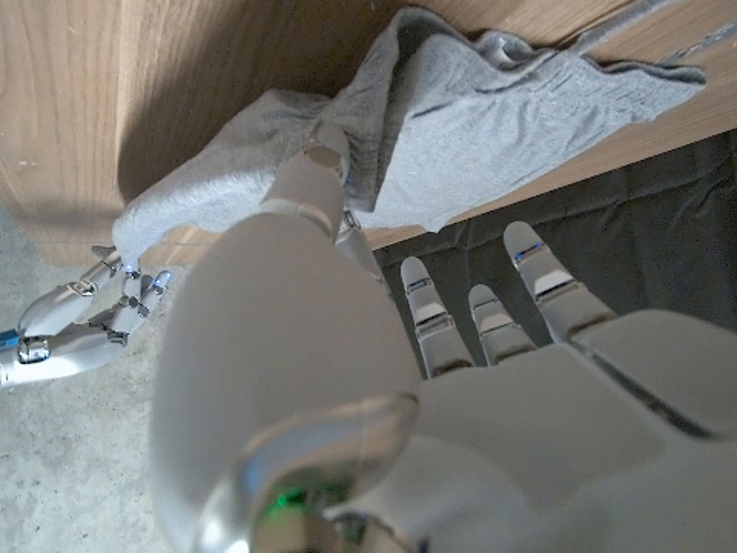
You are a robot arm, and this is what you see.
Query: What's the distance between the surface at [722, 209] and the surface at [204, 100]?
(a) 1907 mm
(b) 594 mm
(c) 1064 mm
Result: (b)
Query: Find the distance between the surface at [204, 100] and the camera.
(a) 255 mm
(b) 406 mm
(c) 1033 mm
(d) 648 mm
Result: (a)
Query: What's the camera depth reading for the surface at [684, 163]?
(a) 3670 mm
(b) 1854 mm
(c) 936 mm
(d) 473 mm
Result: (d)
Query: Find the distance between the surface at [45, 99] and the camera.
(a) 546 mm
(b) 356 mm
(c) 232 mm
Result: (c)
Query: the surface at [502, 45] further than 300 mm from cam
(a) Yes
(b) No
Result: (b)
